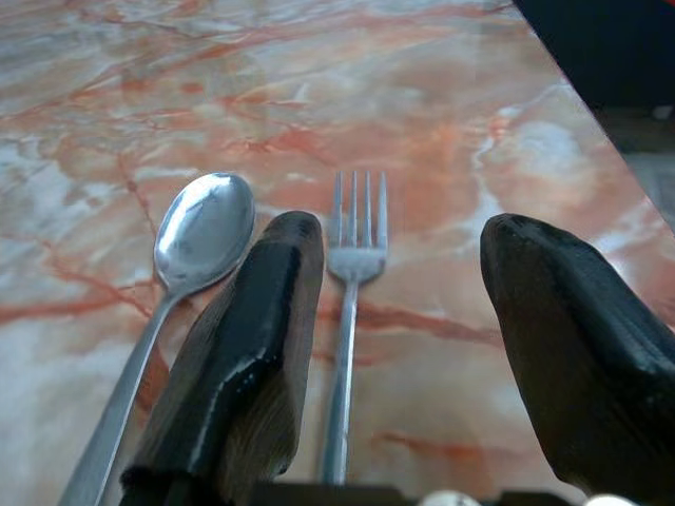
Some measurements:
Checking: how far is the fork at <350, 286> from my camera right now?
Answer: 5.8 inches
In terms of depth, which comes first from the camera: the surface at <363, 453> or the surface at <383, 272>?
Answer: the surface at <363, 453>
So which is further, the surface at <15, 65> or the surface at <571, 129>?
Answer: the surface at <15, 65>
